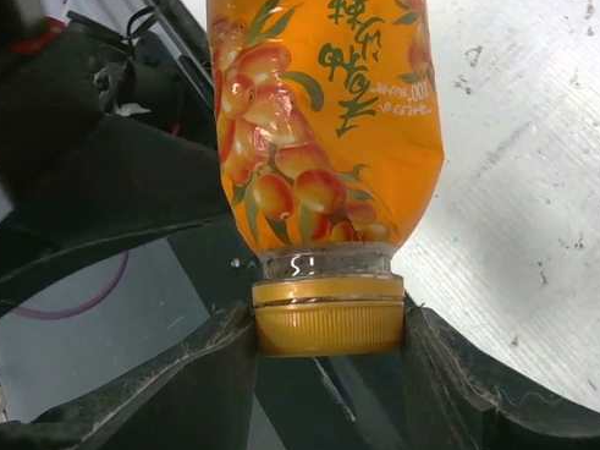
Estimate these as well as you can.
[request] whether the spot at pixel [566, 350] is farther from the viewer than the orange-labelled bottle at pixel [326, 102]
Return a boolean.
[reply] true
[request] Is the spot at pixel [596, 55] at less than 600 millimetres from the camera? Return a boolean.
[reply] true
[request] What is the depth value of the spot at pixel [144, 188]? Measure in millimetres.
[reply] about 195 millimetres
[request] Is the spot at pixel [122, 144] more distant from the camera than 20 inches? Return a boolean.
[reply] false
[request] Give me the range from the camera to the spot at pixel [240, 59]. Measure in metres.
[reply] about 0.126 metres
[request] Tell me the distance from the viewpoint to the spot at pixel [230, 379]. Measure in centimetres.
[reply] about 10.7 centimetres
